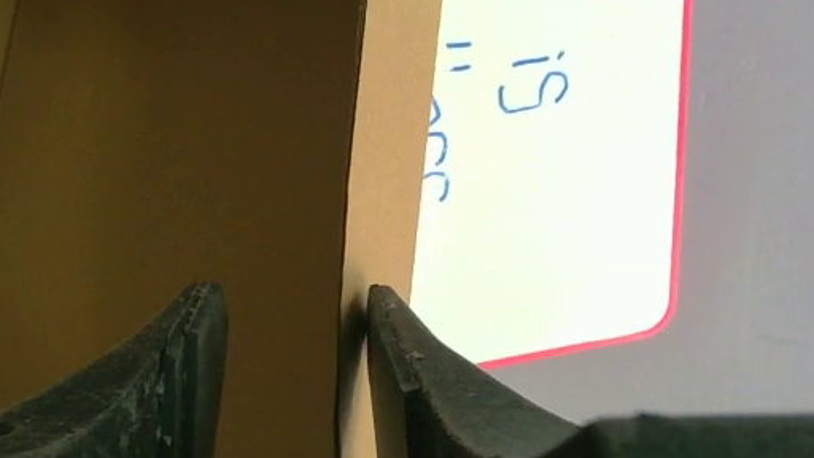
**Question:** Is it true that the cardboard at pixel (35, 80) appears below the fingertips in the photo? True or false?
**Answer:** False.

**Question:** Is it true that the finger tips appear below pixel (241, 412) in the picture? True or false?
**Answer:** False.

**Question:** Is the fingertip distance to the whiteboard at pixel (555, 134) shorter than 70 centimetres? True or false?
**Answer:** True.

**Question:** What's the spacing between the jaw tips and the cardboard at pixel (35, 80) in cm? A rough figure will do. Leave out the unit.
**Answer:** 18

